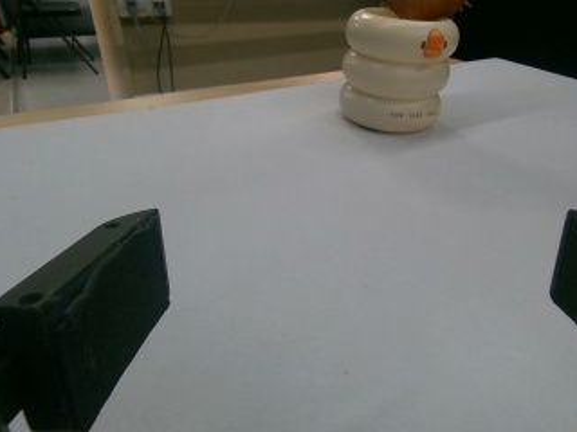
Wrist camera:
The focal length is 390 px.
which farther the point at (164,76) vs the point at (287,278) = the point at (164,76)
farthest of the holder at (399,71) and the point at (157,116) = the point at (157,116)
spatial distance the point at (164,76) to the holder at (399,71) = 136 cm
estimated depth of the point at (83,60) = 289 cm
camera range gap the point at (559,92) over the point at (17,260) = 29 cm
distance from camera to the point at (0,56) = 301 cm
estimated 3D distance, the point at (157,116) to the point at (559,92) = 51 cm
